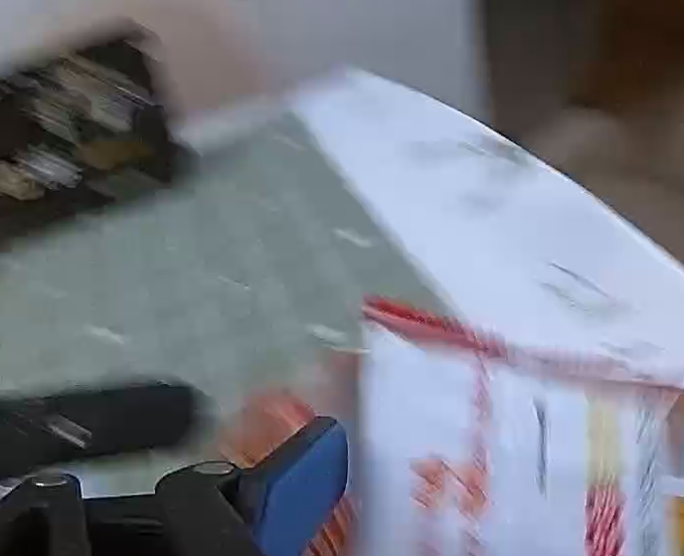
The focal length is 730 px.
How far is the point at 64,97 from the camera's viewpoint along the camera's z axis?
630 millimetres

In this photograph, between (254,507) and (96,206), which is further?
(96,206)

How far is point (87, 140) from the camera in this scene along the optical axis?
647 mm

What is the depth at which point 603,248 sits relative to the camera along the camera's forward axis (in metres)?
0.468

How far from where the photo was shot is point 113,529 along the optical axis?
0.088m

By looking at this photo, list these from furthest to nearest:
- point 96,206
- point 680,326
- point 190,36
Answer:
point 190,36
point 96,206
point 680,326

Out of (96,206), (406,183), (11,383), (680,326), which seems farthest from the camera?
(96,206)

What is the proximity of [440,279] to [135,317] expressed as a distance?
0.227 m

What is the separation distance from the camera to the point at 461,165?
0.599 metres

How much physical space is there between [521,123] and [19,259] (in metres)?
1.853

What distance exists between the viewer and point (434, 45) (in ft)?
5.056

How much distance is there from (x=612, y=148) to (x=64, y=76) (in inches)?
32.31

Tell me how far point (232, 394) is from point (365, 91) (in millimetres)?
389

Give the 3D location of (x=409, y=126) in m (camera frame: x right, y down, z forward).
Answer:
(0.059, -0.138, 0.670)

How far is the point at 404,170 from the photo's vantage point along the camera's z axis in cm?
61.6

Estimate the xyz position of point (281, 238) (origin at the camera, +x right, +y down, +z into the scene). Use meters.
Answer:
(-0.047, -0.030, 0.576)

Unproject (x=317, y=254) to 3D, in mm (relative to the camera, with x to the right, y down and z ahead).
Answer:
(-18, -17, 549)

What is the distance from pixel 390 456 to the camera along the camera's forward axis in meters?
0.141

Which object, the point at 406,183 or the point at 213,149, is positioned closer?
the point at 406,183

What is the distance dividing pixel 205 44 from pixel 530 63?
1.884 metres

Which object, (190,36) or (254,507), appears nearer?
(254,507)

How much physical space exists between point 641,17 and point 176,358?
33.09 inches

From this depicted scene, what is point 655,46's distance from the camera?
0.955m
